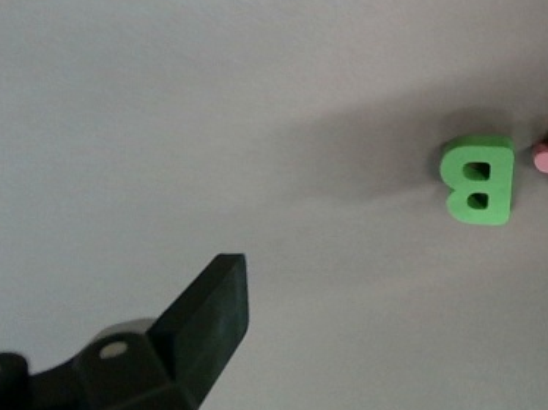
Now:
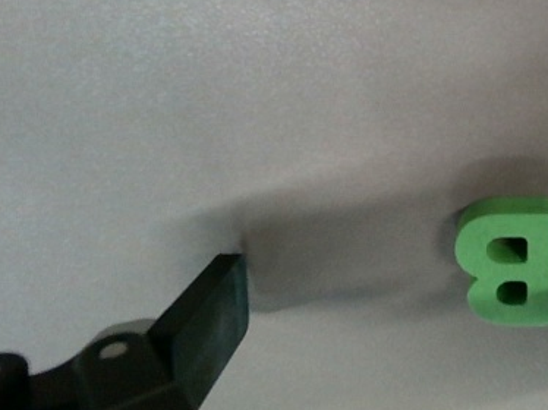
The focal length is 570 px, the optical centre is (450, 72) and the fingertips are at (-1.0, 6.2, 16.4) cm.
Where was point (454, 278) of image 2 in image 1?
[438, 190]
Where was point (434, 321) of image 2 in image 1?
[421, 218]
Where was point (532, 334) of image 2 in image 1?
[489, 230]
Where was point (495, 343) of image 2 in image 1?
[463, 234]
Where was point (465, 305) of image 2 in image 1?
[444, 207]
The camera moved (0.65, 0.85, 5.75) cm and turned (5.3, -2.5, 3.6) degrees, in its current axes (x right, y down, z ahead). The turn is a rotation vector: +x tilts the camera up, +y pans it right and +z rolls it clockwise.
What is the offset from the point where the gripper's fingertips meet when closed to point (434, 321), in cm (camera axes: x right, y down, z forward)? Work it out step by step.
Same point in image 1: (421, 218)
Lens distortion: small
With the camera's turn undone = (421, 218) rotated by (-5.3, 2.5, -3.6) degrees = (457, 276)
Parallax in y = 276 − 321 = -45 px
Pixels from centre = 276 − 72 = 204 px
Depth = (focal length × move down − pixels from centre × move ahead) ÷ parallax = (570 × 0.85 − 204 × 5.75) ÷ (-45) = (484.5 − 1173) ÷ (-45) = -688.5 ÷ (-45) = 15.3 cm
Right of the camera = (x − centre x) × depth ÷ focal length = (434 − 450) × 15.3 ÷ 570 = -0.4 cm
Down from the camera = (y − centre y) × depth ÷ focal length = (321 − 72) × 15.3 ÷ 570 = 6.7 cm
Offset = (right, down, depth) − fingertips = (-0.4, 6.7, 15.3) − (-1.0, 6.2, 16.4) = (0.6, 0.5, -1.1) cm
If I closed now, would that point be between the fingertips? yes
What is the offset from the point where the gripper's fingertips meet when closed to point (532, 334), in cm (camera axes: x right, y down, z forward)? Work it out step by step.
Same point in image 1: (489, 230)
Lens distortion: small
With the camera's turn undone = (489, 230) rotated by (-5.3, 2.5, -3.6) degrees = (528, 286)
Parallax in y = 286 − 334 = -48 px
Pixels from centre = 286 − 72 = 214 px
Depth = (focal length × move down − pixels from centre × move ahead) ÷ parallax = (570 × 0.85 − 214 × 5.75) ÷ (-48) = (484.5 − 1230.5) ÷ (-48) = -746 ÷ (-48) = 15.5 cm
Right of the camera = (x − centre x) × depth ÷ focal length = (532 − 450) × 15.5 ÷ 570 = 2.2 cm
Down from the camera = (y − centre y) × depth ÷ focal length = (334 − 72) × 15.5 ÷ 570 = 7.1 cm
Offset = (right, down, depth) − fingertips = (2.2, 7.1, 15.5) − (-1.0, 6.2, 16.4) = (3.2, 0.9, -0.9) cm
If I closed now, would that point be between the fingertips? maybe
